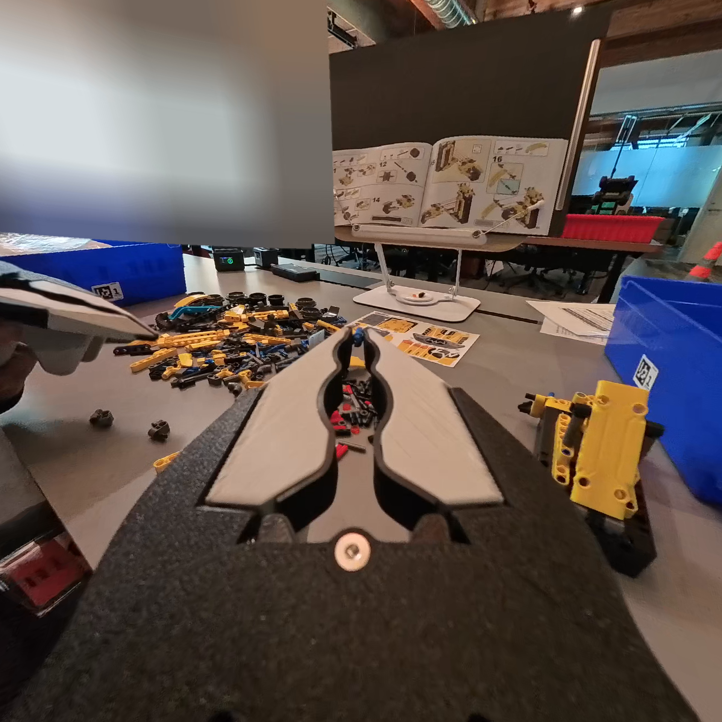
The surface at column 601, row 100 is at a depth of 4738 mm.
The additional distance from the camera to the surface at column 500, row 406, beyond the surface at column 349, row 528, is 118 mm.
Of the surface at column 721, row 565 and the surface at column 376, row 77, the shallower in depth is the surface at column 721, row 565.
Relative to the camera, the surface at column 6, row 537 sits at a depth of 203 mm.
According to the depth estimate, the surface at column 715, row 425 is 199 mm from the camera.
